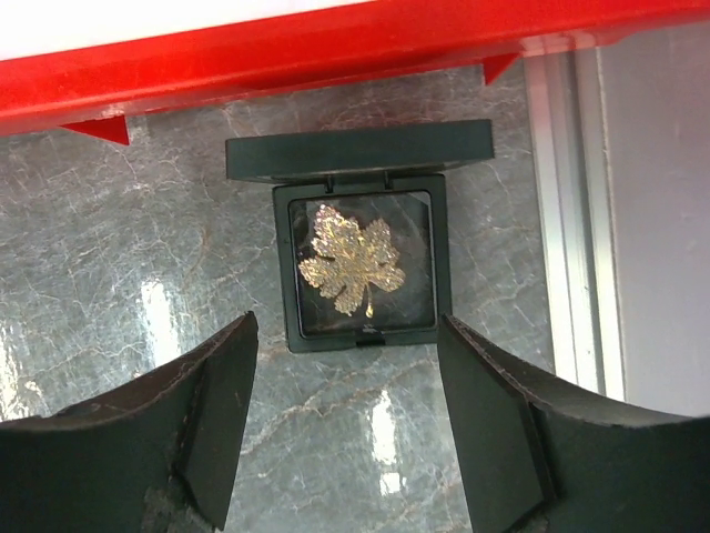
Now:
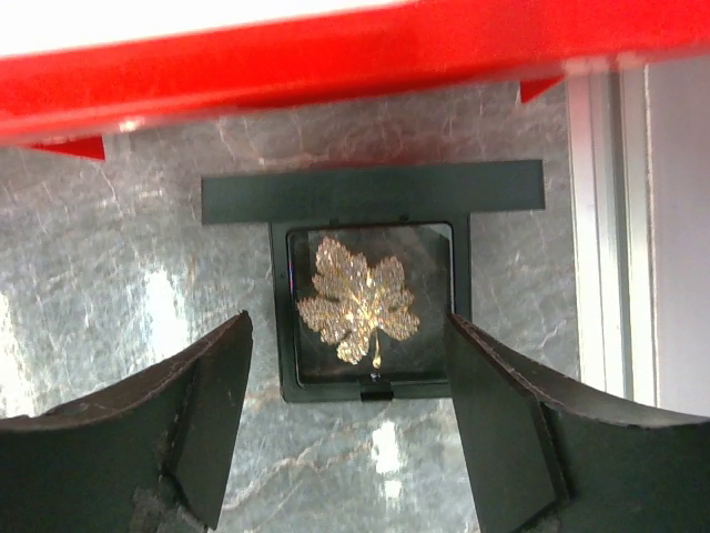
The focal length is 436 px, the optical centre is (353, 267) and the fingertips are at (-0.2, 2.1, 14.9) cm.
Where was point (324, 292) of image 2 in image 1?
[322, 253]
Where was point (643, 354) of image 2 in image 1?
[608, 308]
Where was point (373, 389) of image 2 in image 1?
[367, 338]
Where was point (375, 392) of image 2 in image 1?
[369, 341]
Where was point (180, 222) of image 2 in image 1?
[194, 199]
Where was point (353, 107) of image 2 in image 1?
[342, 93]
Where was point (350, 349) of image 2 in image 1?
[345, 302]
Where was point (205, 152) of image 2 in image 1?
[215, 136]
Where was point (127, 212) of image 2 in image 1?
[147, 191]
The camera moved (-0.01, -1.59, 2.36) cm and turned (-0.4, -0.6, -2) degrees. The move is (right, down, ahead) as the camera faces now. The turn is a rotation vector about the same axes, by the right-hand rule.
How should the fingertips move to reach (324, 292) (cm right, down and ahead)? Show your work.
Match in image 1: (322, 253)
Lens distortion: small
Corrected for the turn = (322, 253) rotated by (0.4, 0.6, 2) degrees = (327, 249)
Shift in y = 249 - 292 = -43 px
Pixels from centre = 249 - 267 = -18 px
Depth = (focal length * move down - pixels from centre * move ahead) / shift = (436 * (-1.59) - (-18) * 2.36) / (-43) = (-693.24 - (-42.48)) / (-43) = -650.76 / (-43) = 15.1 cm
Right of the camera = (x - centre x) * depth / focal length = (324 - 353) * 15.1 / 436 = -1.0 cm
Down from the camera = (y - centre y) * depth / focal length = (292 - 267) * 15.1 / 436 = 0.9 cm
Offset = (right, down, depth) - fingertips = (-1.0, 0.9, 15.1) - (-0.2, 2.1, 14.9) = (-0.8, -1.2, 0.2) cm
Between the fingers? maybe
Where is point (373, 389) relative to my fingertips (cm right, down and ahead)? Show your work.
Match in image 1: (367, 338)
Lens distortion: small
Corrected for the turn = (367, 338) rotated by (0.4, 0.6, 2) degrees = (369, 335)
Shift in y = 335 - 389 = -54 px
Pixels from centre = 335 - 267 = 68 px
Depth = (focal length * move down - pixels from centre * move ahead) / shift = (436 * (-1.59) - 68 * 2.36) / (-54) = (-693.24 - 160.48) / (-54) = -853.72 / (-54) = 15.8 cm
Right of the camera = (x - centre x) * depth / focal length = (373 - 353) * 15.8 / 436 = 0.7 cm
Down from the camera = (y - centre y) * depth / focal length = (389 - 267) * 15.8 / 436 = 4.4 cm
Offset = (right, down, depth) - fingertips = (0.7, 4.4, 15.8) - (-0.2, 2.1, 14.9) = (0.9, 2.3, 0.9) cm
Between the fingers? no
